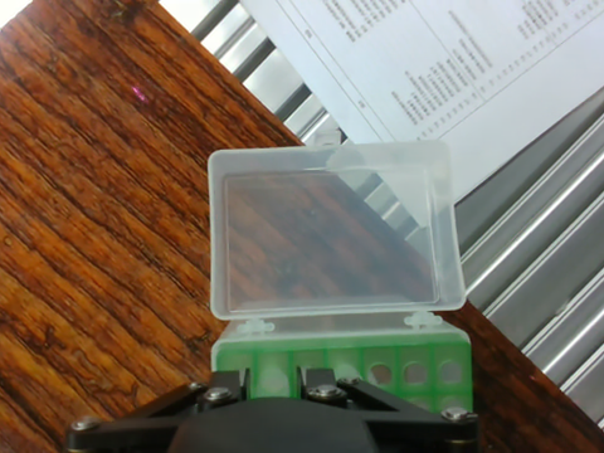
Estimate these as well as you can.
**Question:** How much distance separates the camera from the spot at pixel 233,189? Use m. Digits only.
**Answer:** 0.305

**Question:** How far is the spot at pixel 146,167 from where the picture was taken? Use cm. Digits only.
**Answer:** 39.5

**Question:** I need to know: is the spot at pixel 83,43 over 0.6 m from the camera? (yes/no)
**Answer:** no

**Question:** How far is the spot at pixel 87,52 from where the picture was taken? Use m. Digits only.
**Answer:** 0.389

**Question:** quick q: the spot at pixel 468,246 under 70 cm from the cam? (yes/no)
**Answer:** yes

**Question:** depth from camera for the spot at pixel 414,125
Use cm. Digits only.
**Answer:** 39.9

